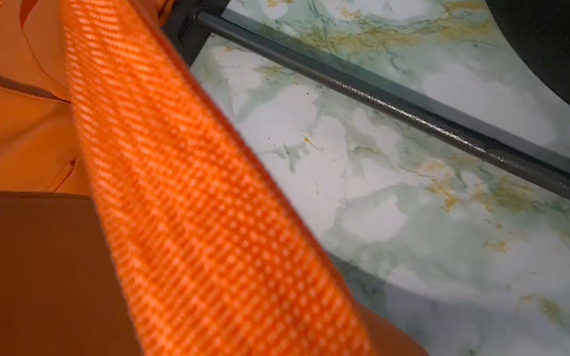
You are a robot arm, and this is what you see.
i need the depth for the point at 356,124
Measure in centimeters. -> 29.3 cm
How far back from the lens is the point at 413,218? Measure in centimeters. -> 26.8 cm
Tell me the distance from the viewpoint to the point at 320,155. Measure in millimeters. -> 295 mm
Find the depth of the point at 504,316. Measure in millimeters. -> 242 mm
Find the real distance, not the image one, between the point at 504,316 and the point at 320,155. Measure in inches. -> 5.5 in
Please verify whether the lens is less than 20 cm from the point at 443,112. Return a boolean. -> false
